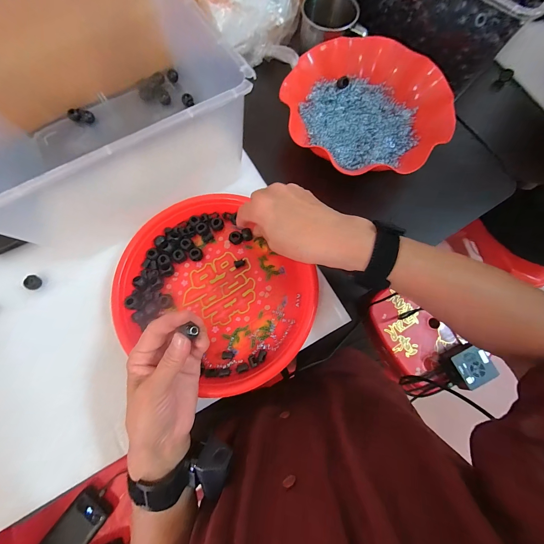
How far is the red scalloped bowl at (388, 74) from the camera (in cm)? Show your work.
Edges: (279, 98), (454, 98)
Actual size ≈ 25.5 cm
Size in the image = 454 - 279 = 175 px
Focal length ≈ 260 px
Depth = focal length × actual size / size in the image = 260 × 25.5 / 175 = 37.9 cm
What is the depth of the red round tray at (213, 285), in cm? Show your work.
Edges: (110, 297), (318, 297)
Actual size ≈ 25.8 cm
Size in the image = 318 - 110 = 208 px
Depth = focal length × actual size / size in the image = 260 × 25.8 / 208 = 32.2 cm
